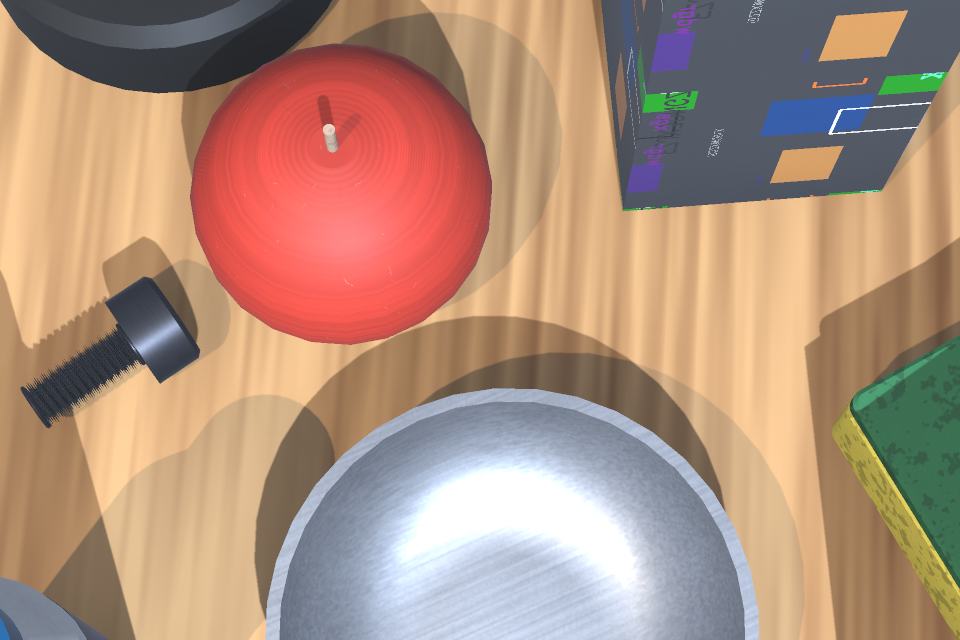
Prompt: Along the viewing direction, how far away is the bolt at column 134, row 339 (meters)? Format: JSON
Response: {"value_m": 0.466}

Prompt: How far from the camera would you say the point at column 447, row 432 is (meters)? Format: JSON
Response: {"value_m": 0.462}

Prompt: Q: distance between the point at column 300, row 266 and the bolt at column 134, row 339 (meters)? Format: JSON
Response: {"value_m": 0.051}

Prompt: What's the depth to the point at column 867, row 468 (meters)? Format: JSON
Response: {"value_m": 0.466}

